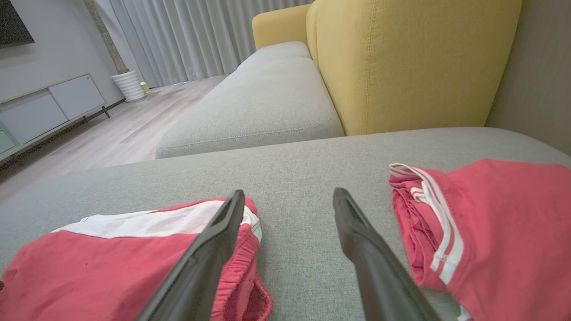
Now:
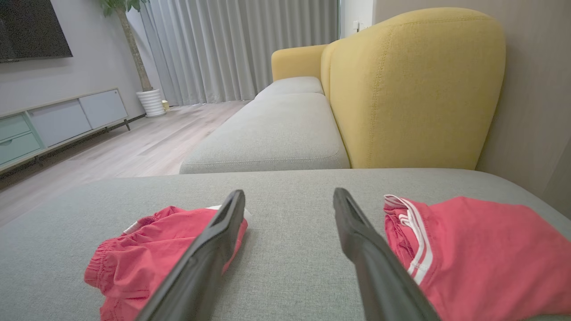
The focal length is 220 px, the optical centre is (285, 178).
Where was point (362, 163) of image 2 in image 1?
[358, 129]
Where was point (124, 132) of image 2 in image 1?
[104, 120]
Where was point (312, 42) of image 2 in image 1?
[295, 3]
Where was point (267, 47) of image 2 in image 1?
[247, 13]
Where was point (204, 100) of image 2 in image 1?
[185, 79]
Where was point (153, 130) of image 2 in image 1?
[134, 115]
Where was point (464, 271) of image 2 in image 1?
[505, 260]
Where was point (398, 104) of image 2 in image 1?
[397, 54]
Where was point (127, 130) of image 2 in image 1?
[107, 118]
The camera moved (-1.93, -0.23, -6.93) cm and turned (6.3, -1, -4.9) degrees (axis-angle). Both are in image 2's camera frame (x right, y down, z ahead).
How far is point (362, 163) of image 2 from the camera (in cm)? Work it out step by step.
In image 1: (358, 129)
Lens distortion: small
Without the rotation = (358, 129) rotated by (-6.3, 1, 4.9) degrees = (364, 160)
Disparity in y = 160 - 163 = -3 px, too small to triangulate
Estimated depth: about 63.0 cm
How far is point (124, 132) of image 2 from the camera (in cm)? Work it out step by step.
In image 1: (104, 120)
Lens distortion: small
Without the rotation = (104, 120) rotated by (-6.3, 1, 4.9) degrees = (119, 131)
Disparity in x = 119 - 124 = -5 px, too small to triangulate
Estimated depth: about 263.7 cm
